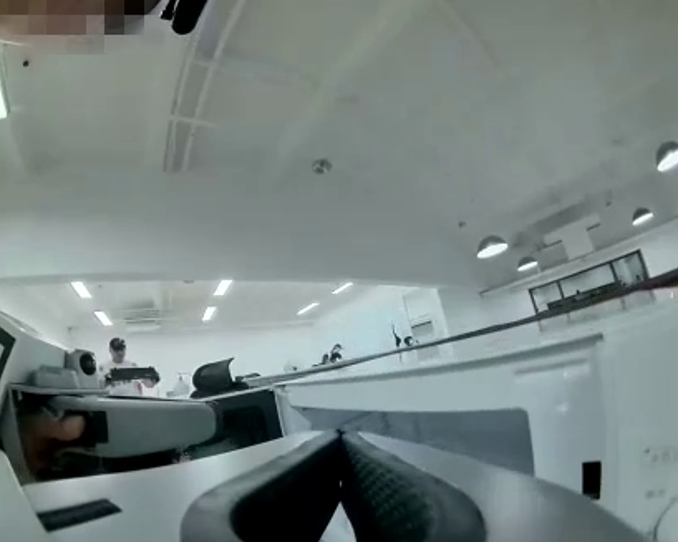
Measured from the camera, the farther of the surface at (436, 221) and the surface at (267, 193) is the surface at (436, 221).
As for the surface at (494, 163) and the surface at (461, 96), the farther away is the surface at (494, 163).
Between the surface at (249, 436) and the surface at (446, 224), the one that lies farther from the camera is the surface at (446, 224).
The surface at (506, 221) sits 5.07 m from the camera.
